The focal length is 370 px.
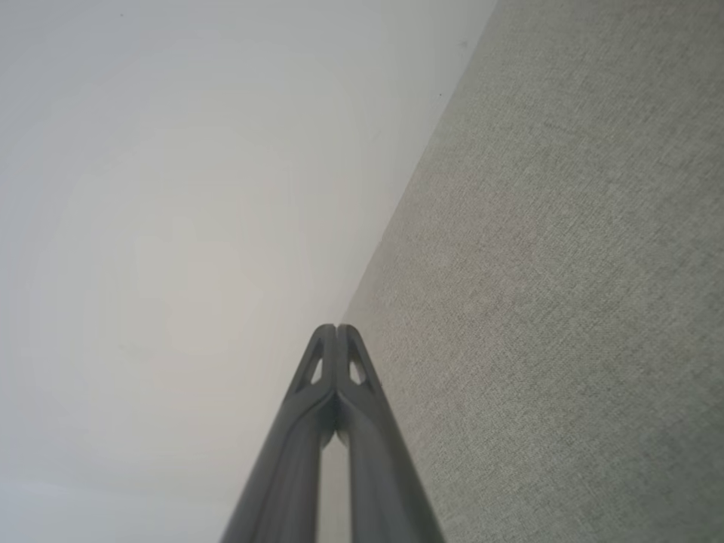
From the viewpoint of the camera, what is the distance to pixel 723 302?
0.120 m

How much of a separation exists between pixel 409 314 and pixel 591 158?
16.2 cm

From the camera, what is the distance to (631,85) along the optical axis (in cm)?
16.7

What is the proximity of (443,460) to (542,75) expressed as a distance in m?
0.233

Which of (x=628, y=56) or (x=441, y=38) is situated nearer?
(x=628, y=56)

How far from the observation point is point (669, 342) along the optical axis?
131 mm

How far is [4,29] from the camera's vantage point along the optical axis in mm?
344

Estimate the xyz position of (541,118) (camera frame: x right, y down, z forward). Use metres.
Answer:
(0.101, -0.086, 0.215)

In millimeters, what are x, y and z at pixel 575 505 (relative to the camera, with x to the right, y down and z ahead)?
(82, 90, 147)

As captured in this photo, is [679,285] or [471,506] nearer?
[679,285]

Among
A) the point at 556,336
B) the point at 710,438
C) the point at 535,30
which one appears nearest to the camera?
the point at 710,438

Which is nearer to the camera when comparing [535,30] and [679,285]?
[679,285]

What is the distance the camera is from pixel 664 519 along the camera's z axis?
0.120 m

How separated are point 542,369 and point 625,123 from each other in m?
0.113

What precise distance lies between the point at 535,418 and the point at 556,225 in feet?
0.296

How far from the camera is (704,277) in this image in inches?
4.96

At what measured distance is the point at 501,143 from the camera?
0.804ft

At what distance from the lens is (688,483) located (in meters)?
0.117

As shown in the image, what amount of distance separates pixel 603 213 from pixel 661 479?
100 millimetres

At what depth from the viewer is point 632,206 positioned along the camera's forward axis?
0.154 metres

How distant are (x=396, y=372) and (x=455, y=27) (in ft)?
1.463

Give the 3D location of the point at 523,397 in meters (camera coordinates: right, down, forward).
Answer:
(0.075, 0.059, 0.179)

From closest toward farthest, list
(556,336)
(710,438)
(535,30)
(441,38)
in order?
(710,438)
(556,336)
(535,30)
(441,38)
